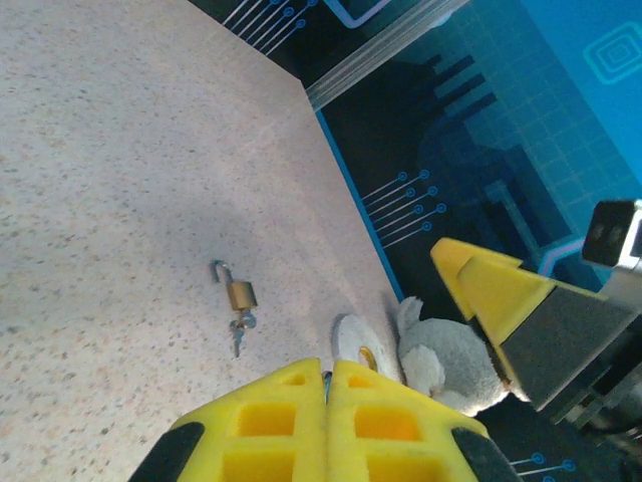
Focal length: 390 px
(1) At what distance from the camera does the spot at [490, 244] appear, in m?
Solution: 0.689 meters
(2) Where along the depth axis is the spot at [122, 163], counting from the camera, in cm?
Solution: 31.9 centimeters
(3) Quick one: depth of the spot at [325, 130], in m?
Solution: 0.843 meters
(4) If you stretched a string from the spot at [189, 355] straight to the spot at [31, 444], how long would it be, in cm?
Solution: 10.8 centimeters
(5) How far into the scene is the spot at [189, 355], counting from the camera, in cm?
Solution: 28.7 centimeters
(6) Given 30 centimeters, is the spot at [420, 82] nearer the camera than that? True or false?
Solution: False
